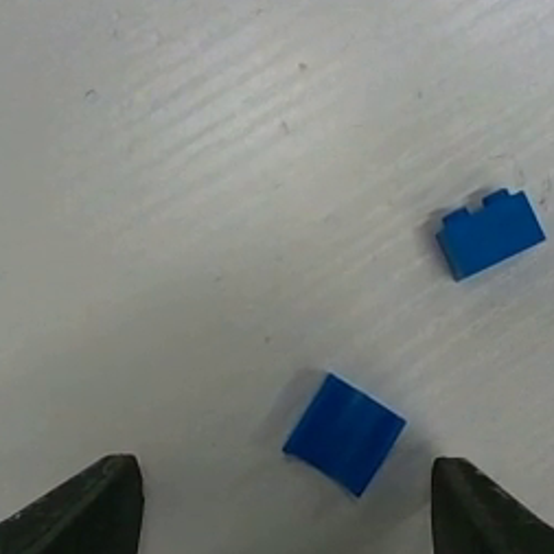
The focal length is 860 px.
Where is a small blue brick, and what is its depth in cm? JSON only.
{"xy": [342, 436], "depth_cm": 15.0}
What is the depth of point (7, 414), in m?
0.153
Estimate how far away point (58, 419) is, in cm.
15.3
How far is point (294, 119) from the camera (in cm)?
15.3
